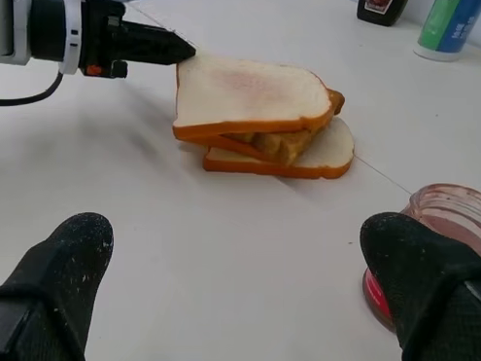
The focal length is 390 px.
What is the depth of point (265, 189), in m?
0.325
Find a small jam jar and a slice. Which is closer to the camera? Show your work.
Small jam jar: pixel (460, 213), depth ≈ 19.9 cm
Slice: pixel (231, 96), depth ≈ 32.4 cm
Compare the depths: 19.9 < 32.4
Answer: small jam jar
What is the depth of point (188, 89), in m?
0.331
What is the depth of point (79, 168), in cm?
33.1
